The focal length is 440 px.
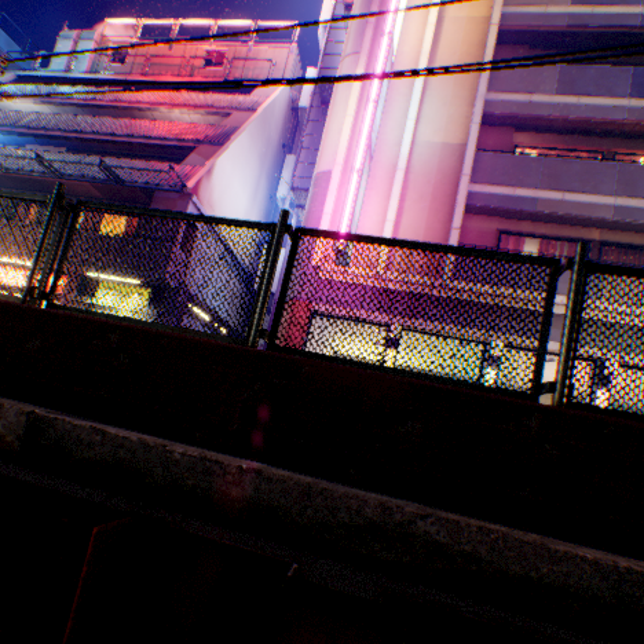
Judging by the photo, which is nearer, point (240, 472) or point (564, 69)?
point (240, 472)

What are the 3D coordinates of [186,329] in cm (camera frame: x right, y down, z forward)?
(-124, 9, 391)

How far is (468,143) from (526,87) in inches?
101

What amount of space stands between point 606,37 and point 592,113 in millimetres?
3624

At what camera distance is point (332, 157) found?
15582mm

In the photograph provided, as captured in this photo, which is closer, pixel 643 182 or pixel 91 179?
pixel 643 182

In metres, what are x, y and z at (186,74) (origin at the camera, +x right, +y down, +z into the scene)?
(-7.30, -12.84, 24.17)

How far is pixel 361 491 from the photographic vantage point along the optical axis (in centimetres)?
260

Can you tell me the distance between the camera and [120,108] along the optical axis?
2150 cm

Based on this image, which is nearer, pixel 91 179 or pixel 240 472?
pixel 240 472

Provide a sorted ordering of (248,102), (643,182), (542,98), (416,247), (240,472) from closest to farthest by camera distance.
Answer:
(240,472) < (416,247) < (643,182) < (542,98) < (248,102)

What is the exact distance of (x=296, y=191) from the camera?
17.1 metres

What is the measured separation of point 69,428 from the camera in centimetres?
271

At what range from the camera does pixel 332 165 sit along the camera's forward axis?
50.8ft

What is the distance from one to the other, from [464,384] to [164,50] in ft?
95.7

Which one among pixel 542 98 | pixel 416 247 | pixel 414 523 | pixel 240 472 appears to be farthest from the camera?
pixel 542 98

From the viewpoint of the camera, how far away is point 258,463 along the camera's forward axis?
284cm

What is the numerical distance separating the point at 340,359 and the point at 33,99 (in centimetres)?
2645

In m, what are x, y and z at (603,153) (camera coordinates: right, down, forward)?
(9.03, -5.33, 15.96)

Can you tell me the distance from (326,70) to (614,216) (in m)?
12.2

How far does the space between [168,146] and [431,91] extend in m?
9.99

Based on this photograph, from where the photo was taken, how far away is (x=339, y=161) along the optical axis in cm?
1515

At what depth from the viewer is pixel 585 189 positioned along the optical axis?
1410 cm
